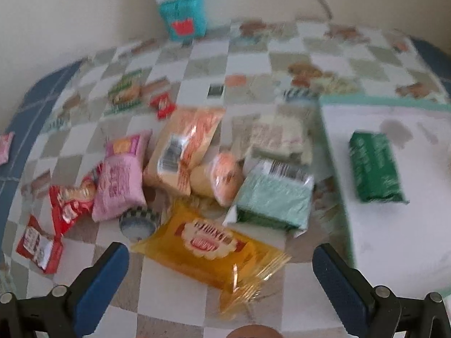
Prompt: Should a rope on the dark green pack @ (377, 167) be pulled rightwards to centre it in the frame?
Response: No.

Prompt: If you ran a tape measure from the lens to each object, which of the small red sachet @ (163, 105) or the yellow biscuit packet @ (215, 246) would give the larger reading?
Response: The small red sachet.

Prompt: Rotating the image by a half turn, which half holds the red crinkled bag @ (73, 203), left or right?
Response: Right.

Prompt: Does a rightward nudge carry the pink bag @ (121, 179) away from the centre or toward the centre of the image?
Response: Toward the centre.

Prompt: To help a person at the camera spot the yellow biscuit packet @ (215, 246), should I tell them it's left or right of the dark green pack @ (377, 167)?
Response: Left.

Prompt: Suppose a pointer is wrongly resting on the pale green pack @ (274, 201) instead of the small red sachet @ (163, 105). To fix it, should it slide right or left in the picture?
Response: Left.

